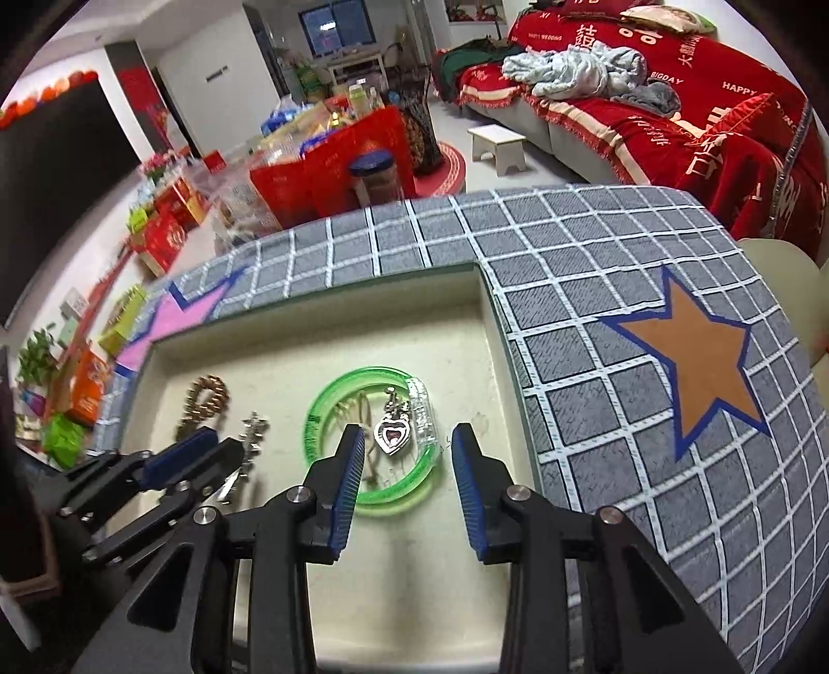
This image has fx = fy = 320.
Determine the physical width of the silver heart pendant.

approximately 2.0 cm

Which is the more faraway one, the tray or the silver heart pendant?

the silver heart pendant

Estimate how far the silver heart pendant @ (392, 434) lies from the tray @ (407, 598) in the physical scene.

approximately 8.7 cm

